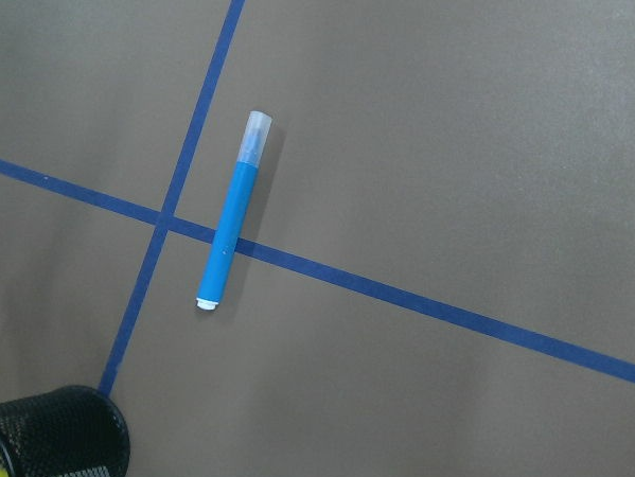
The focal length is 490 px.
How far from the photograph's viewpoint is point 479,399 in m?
0.28

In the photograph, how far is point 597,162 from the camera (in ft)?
0.95

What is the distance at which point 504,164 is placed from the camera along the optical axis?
11.77 inches

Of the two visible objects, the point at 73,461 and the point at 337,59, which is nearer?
the point at 73,461

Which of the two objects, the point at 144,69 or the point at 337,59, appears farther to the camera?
the point at 144,69

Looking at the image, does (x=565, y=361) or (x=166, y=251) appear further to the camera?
(x=166, y=251)

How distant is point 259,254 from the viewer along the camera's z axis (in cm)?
32.2

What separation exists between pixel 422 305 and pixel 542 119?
0.14 metres

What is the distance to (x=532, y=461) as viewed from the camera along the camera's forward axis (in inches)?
10.80

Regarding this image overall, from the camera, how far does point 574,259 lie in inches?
11.18

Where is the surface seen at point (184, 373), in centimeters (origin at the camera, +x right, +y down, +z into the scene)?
(-8.7, 8.9, 32.2)

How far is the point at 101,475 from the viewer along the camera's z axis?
0.30 meters

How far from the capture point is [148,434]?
1.058 ft

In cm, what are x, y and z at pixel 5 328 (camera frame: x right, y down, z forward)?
(-22.4, 6.5, 35.3)

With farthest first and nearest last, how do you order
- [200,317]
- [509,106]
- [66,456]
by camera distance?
[200,317]
[509,106]
[66,456]

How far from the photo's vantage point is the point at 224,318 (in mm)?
321

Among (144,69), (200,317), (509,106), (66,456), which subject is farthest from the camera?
(144,69)

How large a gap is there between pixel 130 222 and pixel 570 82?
0.990ft

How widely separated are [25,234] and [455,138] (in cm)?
31.1

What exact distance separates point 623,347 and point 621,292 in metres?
0.03

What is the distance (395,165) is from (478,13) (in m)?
0.11

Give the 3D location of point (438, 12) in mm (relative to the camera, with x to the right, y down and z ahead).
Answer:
(79, -149, 320)

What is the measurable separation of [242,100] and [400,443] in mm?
245
